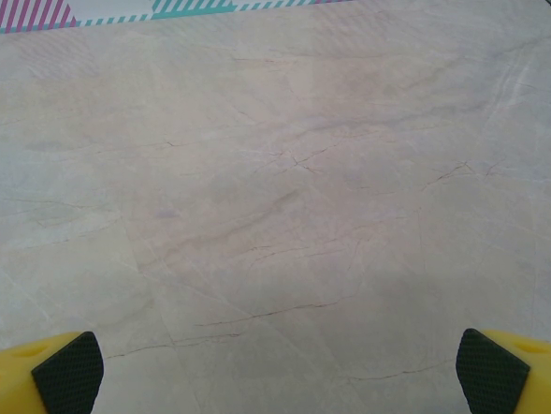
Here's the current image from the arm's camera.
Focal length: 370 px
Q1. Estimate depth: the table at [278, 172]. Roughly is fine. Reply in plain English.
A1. The depth at the table at [278, 172] is 22 cm.

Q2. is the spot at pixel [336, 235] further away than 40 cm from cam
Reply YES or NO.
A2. NO

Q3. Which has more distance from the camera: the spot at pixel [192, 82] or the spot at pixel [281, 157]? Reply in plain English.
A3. Of the spot at pixel [281, 157] and the spot at pixel [192, 82], the one farther from the camera is the spot at pixel [192, 82].

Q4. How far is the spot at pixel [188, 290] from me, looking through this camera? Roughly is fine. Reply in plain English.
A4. The camera sees the spot at pixel [188, 290] at a depth of 18 cm.

